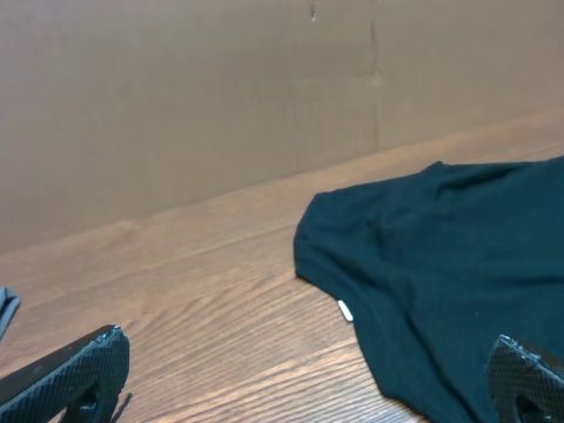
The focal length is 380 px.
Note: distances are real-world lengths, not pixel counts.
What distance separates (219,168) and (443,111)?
0.42 metres

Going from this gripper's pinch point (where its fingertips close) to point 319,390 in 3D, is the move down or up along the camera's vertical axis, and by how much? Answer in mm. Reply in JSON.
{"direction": "down", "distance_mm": 98}

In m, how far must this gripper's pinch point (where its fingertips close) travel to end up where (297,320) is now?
0.26

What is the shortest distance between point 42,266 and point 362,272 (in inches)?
16.29

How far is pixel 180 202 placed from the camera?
615mm

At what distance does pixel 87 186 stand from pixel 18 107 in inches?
4.93

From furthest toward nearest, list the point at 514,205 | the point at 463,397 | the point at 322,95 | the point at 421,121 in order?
the point at 421,121 → the point at 322,95 → the point at 514,205 → the point at 463,397

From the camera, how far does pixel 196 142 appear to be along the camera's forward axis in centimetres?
58.1

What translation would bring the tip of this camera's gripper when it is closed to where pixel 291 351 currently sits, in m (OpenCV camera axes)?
(0.002, 0.082, 0.221)

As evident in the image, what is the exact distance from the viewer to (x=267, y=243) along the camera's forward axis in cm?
47.2

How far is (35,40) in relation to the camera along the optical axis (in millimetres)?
470

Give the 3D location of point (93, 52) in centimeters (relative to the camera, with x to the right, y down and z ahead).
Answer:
(-23.3, -19.8, 49.2)

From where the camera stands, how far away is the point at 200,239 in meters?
0.51

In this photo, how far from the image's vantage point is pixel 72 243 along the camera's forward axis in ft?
1.84

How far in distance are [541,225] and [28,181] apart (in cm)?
64.2

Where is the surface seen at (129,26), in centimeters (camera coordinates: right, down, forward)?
(-18.8, -23.1, 49.0)

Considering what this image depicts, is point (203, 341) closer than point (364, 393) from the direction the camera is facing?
No

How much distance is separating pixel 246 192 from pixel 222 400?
1.226ft

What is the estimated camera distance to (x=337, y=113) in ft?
2.06

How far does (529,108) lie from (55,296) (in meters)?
0.88

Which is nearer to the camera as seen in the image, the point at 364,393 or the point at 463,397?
the point at 463,397

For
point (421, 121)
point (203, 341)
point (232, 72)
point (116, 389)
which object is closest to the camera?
point (116, 389)

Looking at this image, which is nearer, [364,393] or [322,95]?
[364,393]

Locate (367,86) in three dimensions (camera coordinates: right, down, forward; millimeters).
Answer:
(142, -207, 622)

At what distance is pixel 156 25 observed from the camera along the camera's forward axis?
1.633 ft

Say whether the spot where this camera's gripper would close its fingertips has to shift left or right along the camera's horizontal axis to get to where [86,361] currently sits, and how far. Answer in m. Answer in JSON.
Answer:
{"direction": "left", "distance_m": 0.047}

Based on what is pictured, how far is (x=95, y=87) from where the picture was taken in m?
0.51
